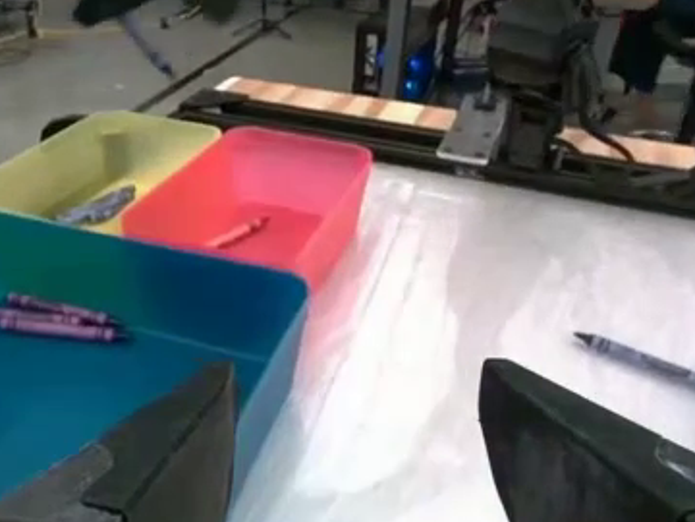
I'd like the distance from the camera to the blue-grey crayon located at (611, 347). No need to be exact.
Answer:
In this image, the depth of the blue-grey crayon located at (611, 347) is roughly 0.42 metres.
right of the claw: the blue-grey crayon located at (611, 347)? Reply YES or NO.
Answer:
YES
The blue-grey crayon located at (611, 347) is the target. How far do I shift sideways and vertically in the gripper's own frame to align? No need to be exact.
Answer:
The alignment correction needed for the blue-grey crayon located at (611, 347) in gripper coordinates is 0.20 metres to the right and 0.13 metres down.
